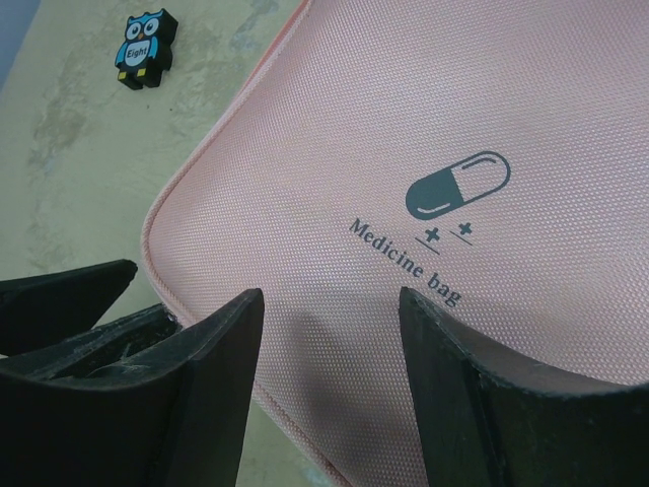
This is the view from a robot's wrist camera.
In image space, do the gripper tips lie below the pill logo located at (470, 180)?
yes

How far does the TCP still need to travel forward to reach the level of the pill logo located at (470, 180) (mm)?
31

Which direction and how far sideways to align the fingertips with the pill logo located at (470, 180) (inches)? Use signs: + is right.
2.0

